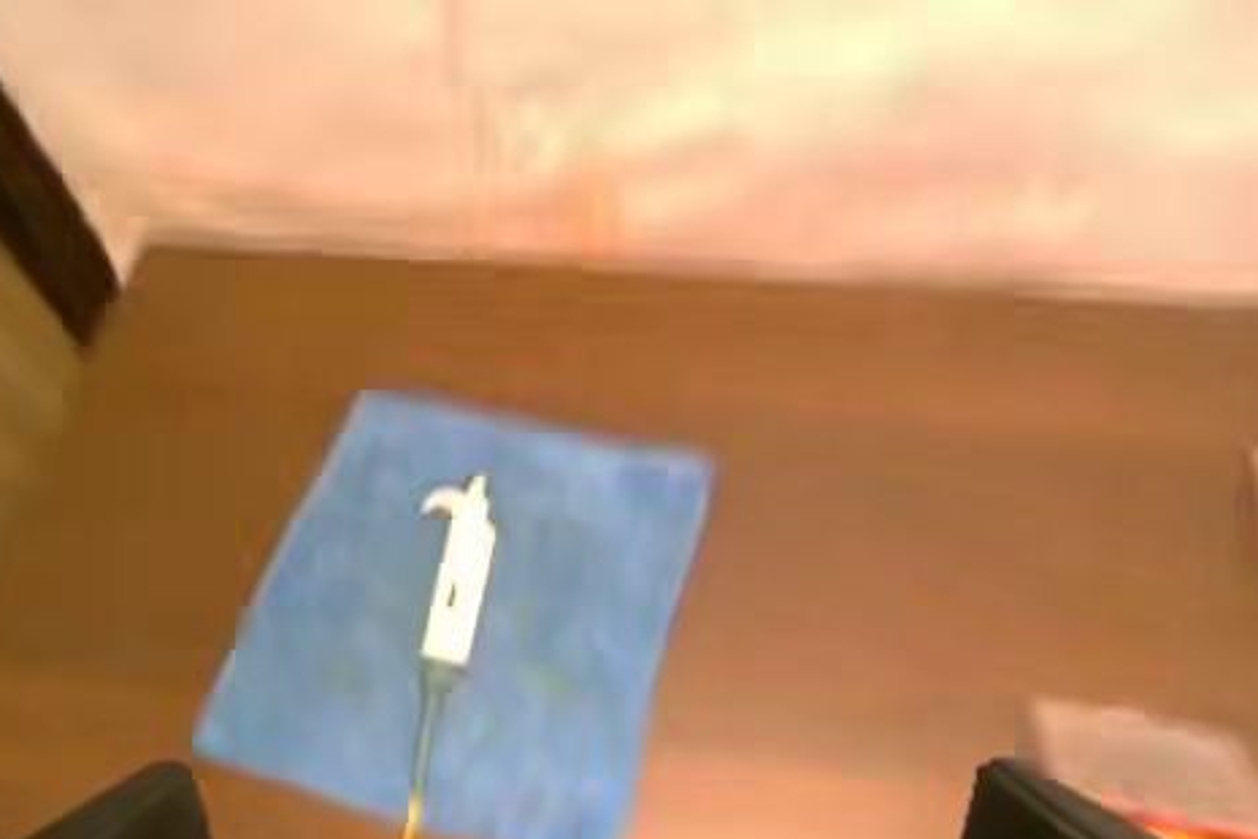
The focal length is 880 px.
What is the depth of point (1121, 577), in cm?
60.9
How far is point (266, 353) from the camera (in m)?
0.726
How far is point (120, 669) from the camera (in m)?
0.596
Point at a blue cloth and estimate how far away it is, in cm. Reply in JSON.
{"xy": [596, 499], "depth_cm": 64.7}
